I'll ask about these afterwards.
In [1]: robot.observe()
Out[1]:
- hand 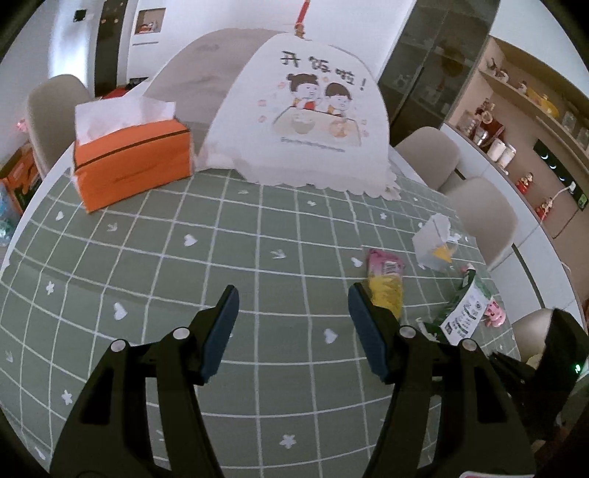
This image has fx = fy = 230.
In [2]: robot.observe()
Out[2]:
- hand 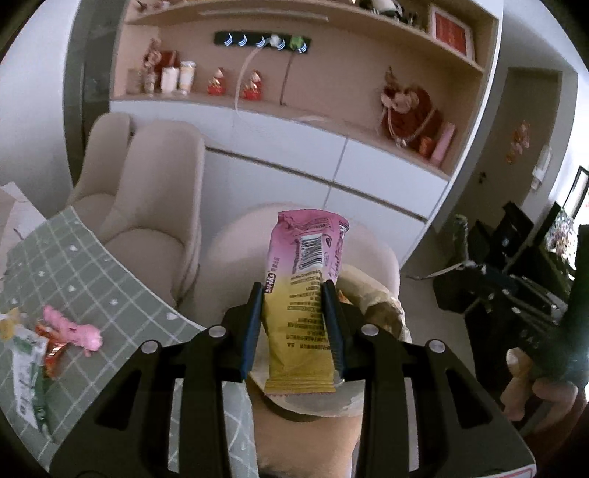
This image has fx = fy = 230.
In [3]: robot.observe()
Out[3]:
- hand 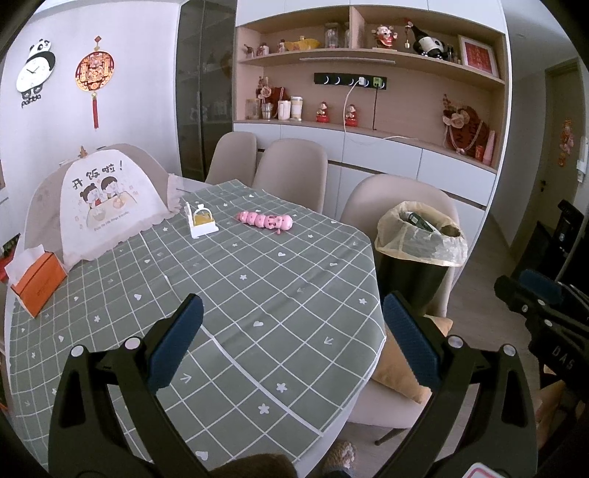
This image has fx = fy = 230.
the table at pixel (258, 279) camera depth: 40.4 cm
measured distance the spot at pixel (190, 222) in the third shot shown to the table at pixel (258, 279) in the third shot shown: 22.3 cm
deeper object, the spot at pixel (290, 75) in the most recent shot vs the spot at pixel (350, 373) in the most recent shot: The spot at pixel (290, 75) in the most recent shot
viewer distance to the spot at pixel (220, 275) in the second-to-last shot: 36.3 cm
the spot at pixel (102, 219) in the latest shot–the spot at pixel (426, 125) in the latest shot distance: 156.6 cm
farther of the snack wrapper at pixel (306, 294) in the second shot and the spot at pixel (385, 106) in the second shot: The spot at pixel (385, 106) in the second shot
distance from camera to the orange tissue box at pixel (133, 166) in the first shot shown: 20.3 cm
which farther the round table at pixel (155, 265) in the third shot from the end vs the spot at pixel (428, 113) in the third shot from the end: The spot at pixel (428, 113) in the third shot from the end
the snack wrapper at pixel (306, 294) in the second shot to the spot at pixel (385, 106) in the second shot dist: 100.6 cm
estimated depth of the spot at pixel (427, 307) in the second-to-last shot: 146.2 cm
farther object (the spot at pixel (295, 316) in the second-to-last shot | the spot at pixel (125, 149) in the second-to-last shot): The spot at pixel (125, 149) in the second-to-last shot
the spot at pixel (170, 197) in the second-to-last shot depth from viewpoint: 74.4 cm
